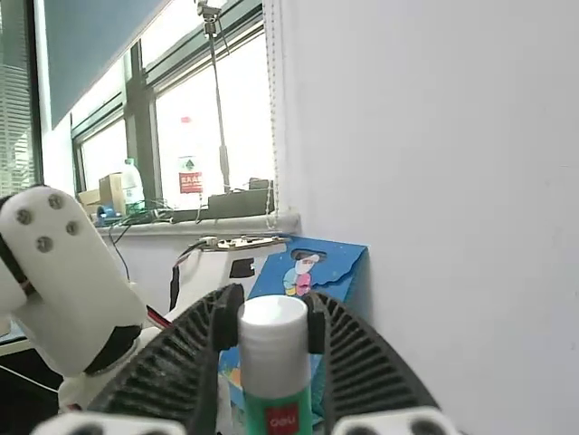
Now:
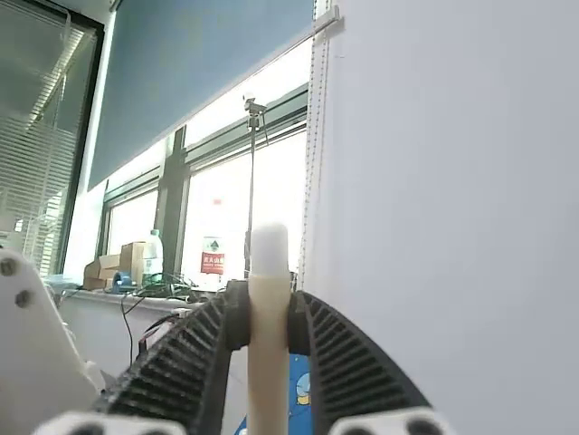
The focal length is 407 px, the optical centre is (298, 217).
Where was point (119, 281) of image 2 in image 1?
[103, 214]
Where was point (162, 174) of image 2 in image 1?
[125, 100]
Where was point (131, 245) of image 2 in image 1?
[108, 177]
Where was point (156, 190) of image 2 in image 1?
[122, 119]
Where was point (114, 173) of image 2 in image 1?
[76, 105]
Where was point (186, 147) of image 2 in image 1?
[145, 67]
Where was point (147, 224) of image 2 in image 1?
[120, 154]
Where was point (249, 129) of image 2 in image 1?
[206, 36]
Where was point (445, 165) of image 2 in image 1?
[407, 45]
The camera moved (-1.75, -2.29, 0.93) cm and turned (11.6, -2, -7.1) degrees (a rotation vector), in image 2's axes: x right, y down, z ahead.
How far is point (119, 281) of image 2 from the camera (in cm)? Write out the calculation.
Same point in image 1: (103, 214)
Lens distortion: small
With the camera's turn undone = (103, 214) rotated by (-11.6, 2, 7.1) degrees = (115, 273)
Shift in y = 273 - 281 = -8 px, too small to triangulate
Depth: about 127.5 cm
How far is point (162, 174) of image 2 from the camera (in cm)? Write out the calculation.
Same point in image 1: (125, 100)
Lens distortion: small
With the camera's turn undone = (125, 100) rotated by (-11.6, 2, 7.1) degrees = (158, 168)
Shift in y = 168 - 174 = -6 px, too small to triangulate
Depth: about 160.6 cm
